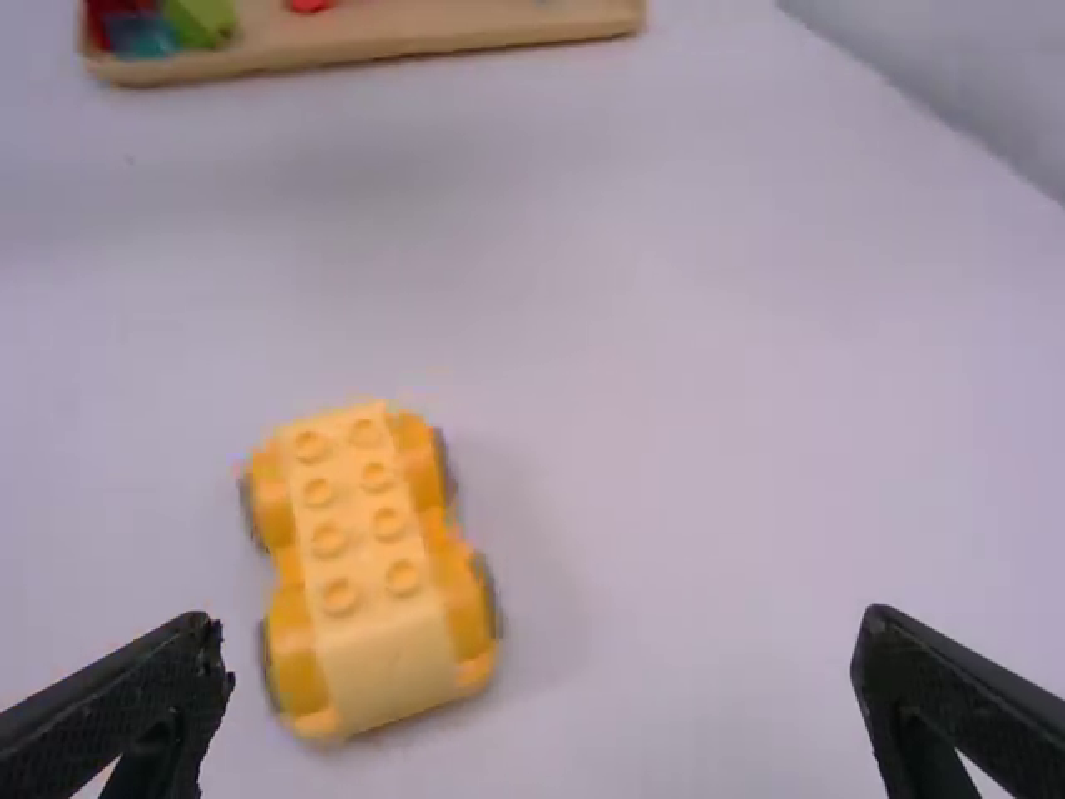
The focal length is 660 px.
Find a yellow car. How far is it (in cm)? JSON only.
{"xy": [383, 623], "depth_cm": 16.5}
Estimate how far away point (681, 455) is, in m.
0.245
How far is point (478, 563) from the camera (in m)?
0.182
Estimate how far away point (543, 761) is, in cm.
17.9
